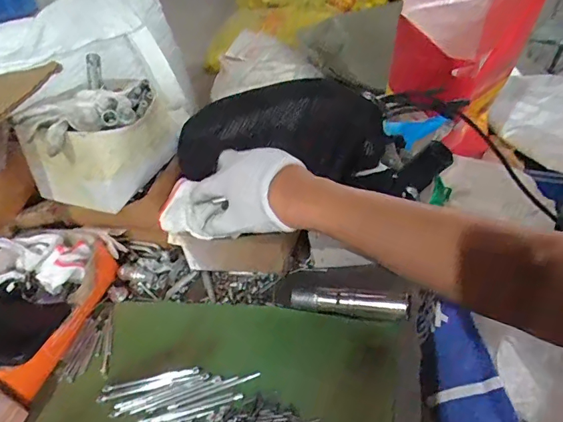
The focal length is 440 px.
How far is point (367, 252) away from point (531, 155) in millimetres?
1045

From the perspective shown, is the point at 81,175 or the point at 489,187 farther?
the point at 489,187

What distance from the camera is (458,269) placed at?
368 mm

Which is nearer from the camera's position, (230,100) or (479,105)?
(230,100)

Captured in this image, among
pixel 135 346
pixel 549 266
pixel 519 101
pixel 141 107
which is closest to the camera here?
pixel 549 266

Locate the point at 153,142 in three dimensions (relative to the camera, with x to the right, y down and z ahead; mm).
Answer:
(-146, -78, 498)

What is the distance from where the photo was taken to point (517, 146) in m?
1.195

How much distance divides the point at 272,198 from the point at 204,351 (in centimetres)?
29.9

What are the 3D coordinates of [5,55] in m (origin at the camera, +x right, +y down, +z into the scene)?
(-0.752, -0.422, 1.187)

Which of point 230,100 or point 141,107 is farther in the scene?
point 230,100

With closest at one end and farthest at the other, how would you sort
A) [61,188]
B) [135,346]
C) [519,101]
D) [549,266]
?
[549,266] → [61,188] → [135,346] → [519,101]

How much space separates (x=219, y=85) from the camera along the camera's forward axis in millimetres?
1628

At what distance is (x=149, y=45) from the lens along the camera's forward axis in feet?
4.605

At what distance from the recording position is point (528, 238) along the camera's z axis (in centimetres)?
34.5

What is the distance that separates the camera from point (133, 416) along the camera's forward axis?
0.408 m

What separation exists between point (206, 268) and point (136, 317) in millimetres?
128

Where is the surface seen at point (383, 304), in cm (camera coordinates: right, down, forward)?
(10.5, 9.5, 44.7)

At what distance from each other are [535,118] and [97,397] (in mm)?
1271

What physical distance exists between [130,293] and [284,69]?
4.302 ft

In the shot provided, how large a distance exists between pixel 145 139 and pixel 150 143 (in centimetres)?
1.1

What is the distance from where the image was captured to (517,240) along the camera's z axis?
34.7cm

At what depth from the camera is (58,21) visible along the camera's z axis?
140.6 centimetres

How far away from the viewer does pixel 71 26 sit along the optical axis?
1424mm
